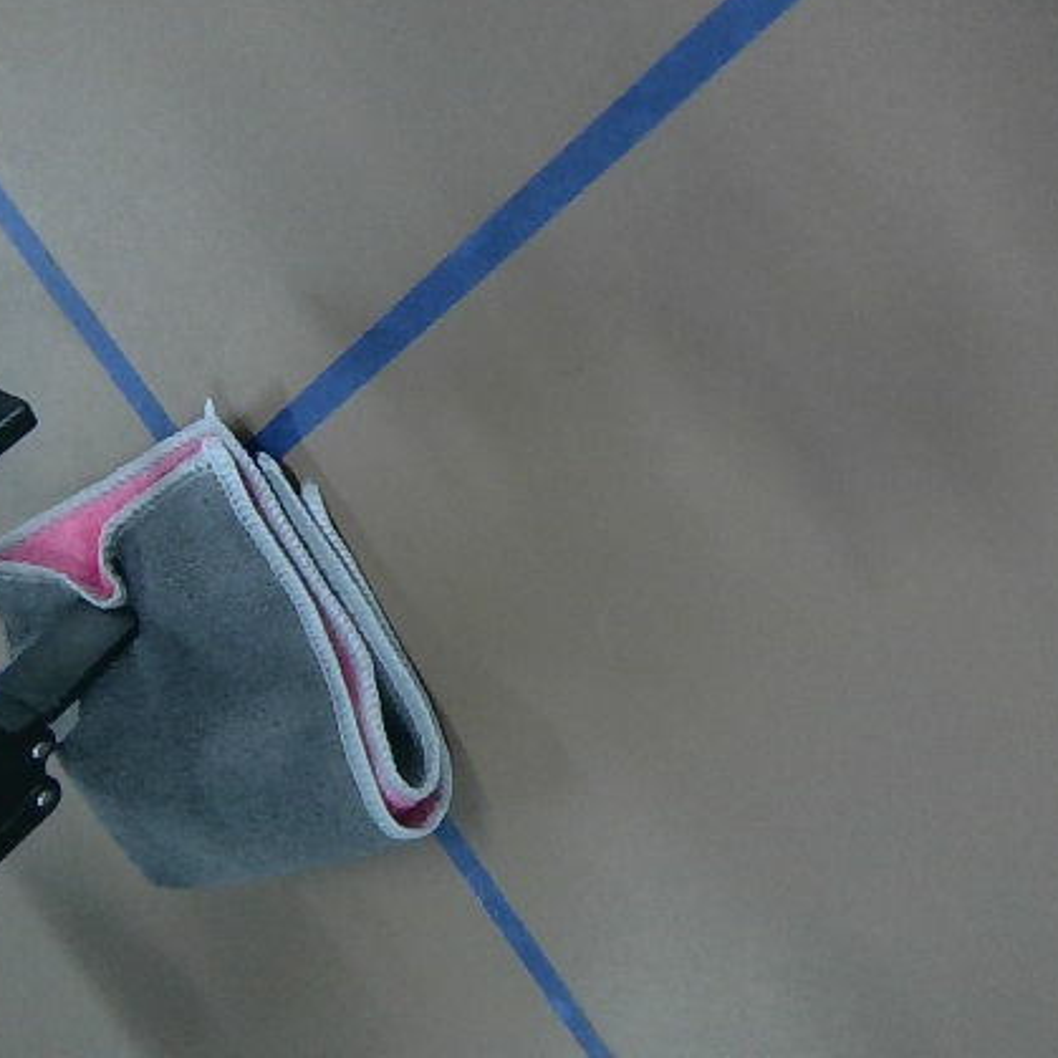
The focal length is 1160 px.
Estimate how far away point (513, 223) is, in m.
0.275
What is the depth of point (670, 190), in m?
0.256
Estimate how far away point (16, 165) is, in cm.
34.1
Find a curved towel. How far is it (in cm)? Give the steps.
Position in the image: (258, 741)
Edge pixels: (109, 474), (317, 861)
Size in the image = sqrt((317 - 109)^2 + (861 - 474)^2) = 439 px
Actual size: about 13.2 cm
Distance from the camera = focal length * actual size / size in the image = 1160 * 13.2 / 439 = 34.9 cm
